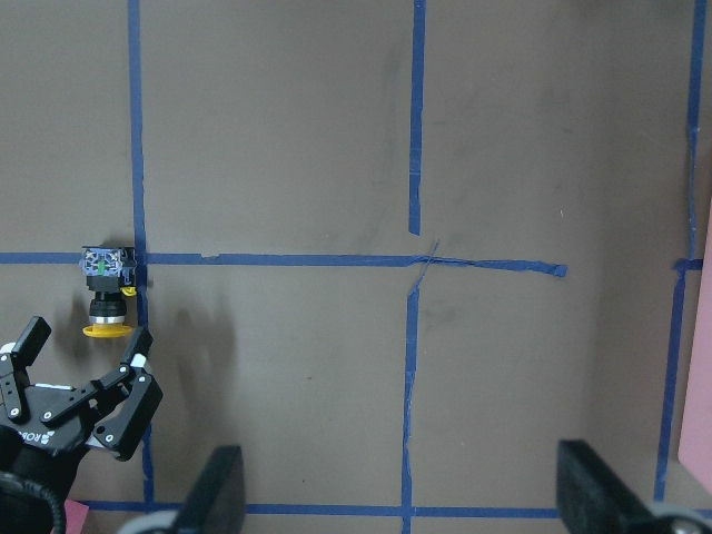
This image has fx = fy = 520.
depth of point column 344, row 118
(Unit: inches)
The depth is 17.4 inches.

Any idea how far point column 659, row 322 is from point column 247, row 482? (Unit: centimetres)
40.5 centimetres or so.

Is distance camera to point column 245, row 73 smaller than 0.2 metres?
no

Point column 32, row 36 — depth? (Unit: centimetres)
The depth is 43.6 centimetres.

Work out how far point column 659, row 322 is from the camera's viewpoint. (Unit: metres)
The depth is 0.462 metres.

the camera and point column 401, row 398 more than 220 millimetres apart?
yes

